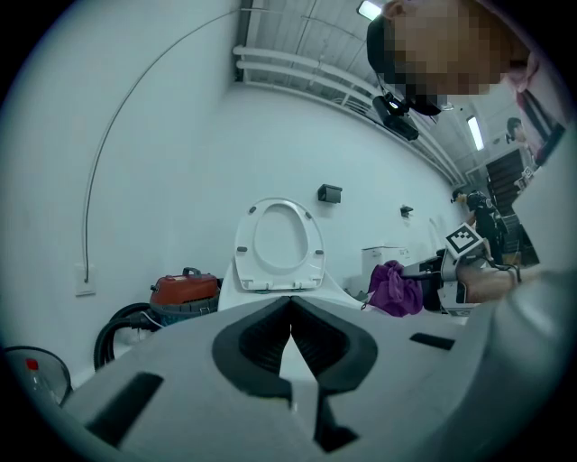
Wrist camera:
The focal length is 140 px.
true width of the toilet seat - 36 centimeters
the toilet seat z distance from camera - 57 centimeters
